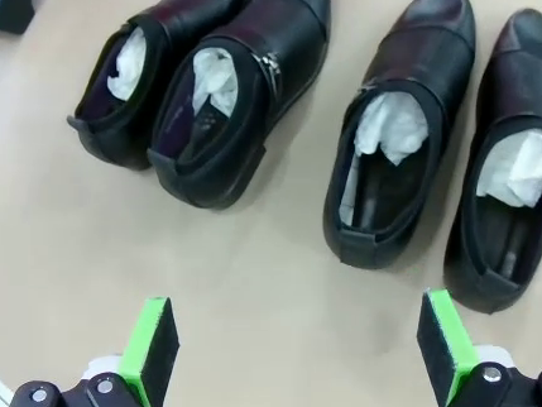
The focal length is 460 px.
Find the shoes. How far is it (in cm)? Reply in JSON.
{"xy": [246, 76], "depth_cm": 34.4}
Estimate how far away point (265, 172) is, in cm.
41.1
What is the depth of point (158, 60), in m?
0.37
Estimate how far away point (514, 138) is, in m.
0.28
